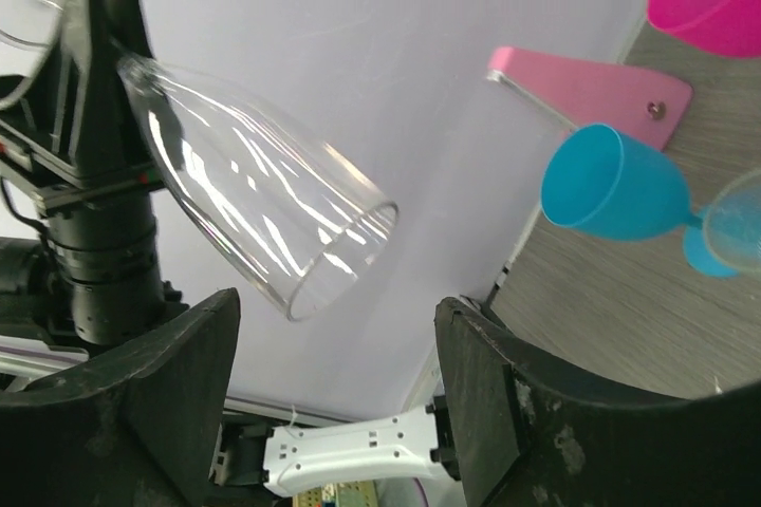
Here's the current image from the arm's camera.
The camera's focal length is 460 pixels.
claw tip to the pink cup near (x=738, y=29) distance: 13.2 inches
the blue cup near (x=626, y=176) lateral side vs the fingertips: right
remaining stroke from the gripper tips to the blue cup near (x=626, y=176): 6.3 inches
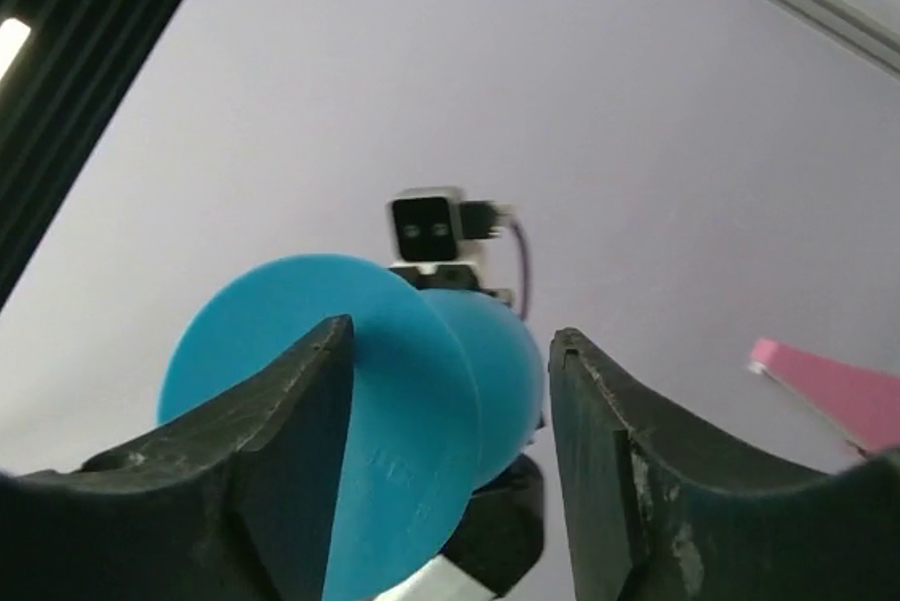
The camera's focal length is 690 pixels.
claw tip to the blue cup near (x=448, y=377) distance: 0.4 inches
